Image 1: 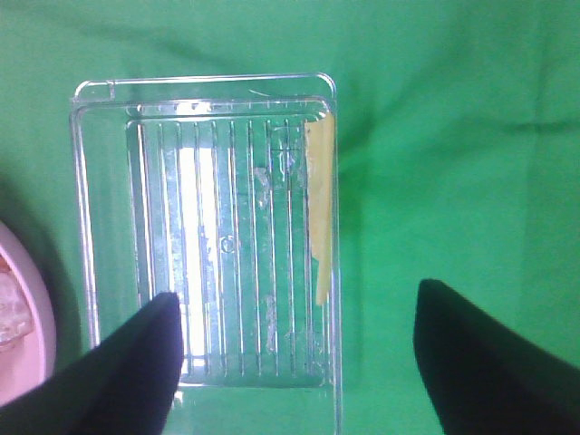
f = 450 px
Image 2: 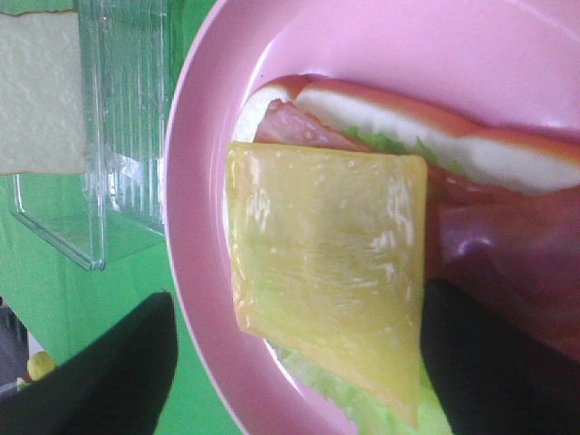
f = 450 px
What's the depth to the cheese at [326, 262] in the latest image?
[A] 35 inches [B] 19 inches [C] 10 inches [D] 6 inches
[D] 6 inches
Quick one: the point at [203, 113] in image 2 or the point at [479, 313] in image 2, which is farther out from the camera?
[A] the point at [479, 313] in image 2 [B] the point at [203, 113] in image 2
[B] the point at [203, 113] in image 2
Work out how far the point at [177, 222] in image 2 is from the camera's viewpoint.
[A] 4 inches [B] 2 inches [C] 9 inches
[C] 9 inches
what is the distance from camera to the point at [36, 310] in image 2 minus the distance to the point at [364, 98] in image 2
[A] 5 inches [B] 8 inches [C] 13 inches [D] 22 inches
[C] 13 inches
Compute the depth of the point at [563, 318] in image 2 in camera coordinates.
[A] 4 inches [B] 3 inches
[A] 4 inches
